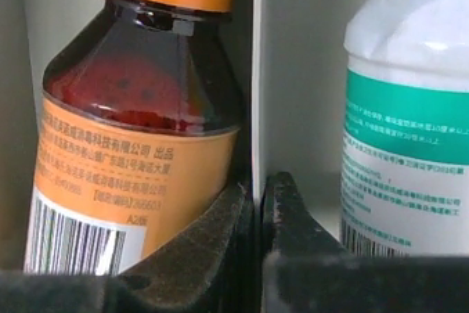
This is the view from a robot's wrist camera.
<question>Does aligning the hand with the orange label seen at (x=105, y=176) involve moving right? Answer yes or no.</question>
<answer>No</answer>
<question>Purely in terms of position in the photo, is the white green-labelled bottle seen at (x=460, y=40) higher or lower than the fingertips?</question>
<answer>Higher</answer>
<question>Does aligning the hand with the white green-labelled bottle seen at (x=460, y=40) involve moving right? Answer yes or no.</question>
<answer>Yes</answer>
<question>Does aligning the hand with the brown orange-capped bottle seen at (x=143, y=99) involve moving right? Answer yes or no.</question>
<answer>No</answer>
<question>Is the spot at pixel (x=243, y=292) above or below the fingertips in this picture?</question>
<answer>Below</answer>
